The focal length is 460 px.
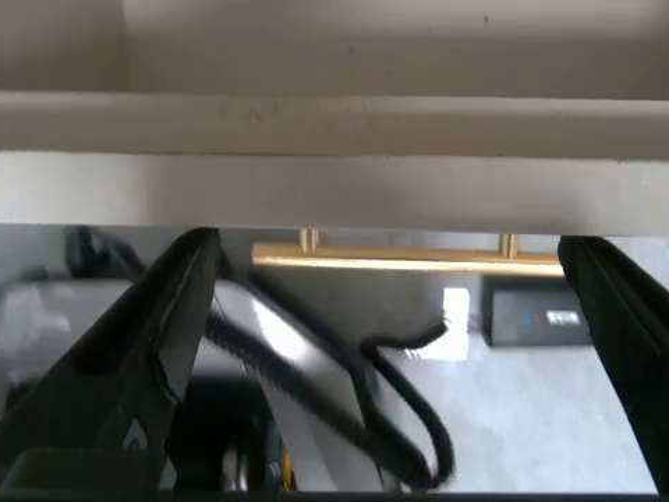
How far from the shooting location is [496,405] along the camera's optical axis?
28.07 inches

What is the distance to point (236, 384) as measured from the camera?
448 millimetres

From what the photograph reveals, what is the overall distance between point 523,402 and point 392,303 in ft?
0.88

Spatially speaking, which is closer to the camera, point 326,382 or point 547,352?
point 326,382

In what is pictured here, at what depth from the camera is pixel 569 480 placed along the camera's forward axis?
734 millimetres

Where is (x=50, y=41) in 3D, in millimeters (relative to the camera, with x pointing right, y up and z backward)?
(-122, 90, -201)

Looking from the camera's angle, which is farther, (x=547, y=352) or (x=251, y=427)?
(x=547, y=352)

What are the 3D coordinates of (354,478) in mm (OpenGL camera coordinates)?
(21, -233, -462)

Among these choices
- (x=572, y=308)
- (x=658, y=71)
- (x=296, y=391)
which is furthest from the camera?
(x=572, y=308)

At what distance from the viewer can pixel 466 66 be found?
0.27m

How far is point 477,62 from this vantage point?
0.27m

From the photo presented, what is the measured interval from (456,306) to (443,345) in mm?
67

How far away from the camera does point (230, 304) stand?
40.9cm

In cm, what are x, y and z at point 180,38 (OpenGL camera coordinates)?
(-8.8, 12.1, -26.3)

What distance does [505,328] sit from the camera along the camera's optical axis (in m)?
0.66

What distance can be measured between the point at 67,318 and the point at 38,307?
0.099 feet

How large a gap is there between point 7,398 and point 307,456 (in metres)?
0.31

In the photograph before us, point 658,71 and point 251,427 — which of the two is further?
point 251,427

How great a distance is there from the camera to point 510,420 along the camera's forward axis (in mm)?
717

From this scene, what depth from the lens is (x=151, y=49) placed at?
262mm

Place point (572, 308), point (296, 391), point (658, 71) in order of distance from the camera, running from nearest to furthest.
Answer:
point (658, 71) → point (296, 391) → point (572, 308)

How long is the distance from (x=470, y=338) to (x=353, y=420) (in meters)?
0.31

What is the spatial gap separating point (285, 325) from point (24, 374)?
273mm
